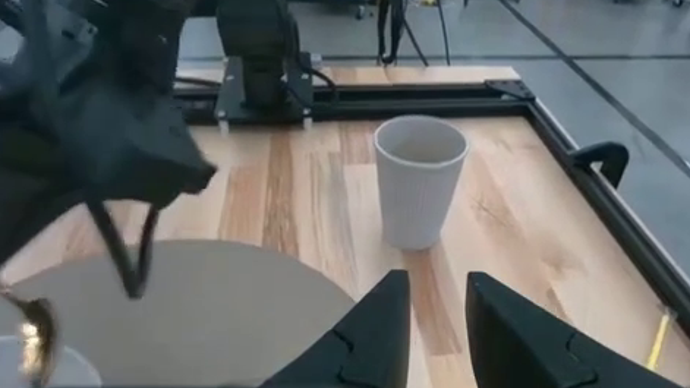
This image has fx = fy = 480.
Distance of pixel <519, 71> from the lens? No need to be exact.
About 288 centimetres.
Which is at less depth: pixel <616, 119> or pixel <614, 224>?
Pixel <614, 224>.
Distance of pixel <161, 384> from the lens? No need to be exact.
About 35 centimetres.
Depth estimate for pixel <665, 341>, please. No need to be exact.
About 36 centimetres.
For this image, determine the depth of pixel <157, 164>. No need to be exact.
About 24 centimetres.
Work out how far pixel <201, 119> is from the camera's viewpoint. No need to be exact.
About 64 centimetres.
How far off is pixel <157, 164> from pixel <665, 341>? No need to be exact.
About 40 centimetres.
